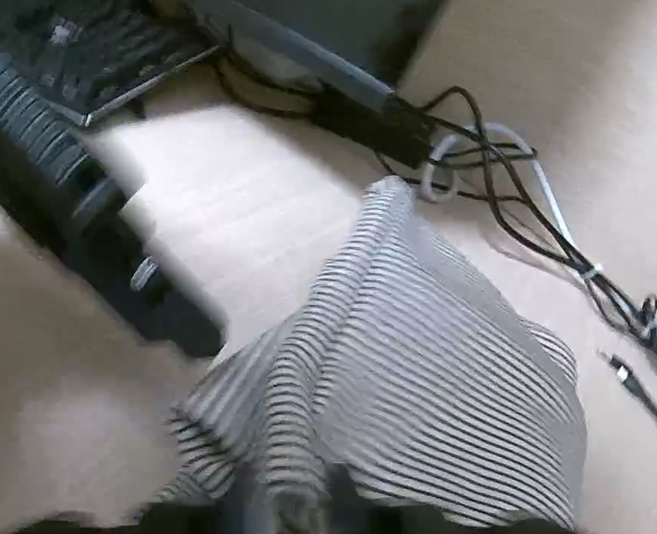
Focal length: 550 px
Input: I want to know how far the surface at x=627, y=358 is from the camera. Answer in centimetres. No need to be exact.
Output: 42 centimeters
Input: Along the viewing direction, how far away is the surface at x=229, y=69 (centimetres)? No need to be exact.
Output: 50 centimeters
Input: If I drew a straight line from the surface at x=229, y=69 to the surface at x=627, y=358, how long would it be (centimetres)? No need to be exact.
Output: 43 centimeters
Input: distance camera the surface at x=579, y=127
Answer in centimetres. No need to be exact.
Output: 46 centimeters
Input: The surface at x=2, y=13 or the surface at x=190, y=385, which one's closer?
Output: the surface at x=190, y=385
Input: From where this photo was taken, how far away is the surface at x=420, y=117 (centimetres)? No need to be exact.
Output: 49 centimeters
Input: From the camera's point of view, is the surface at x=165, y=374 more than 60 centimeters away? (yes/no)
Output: no
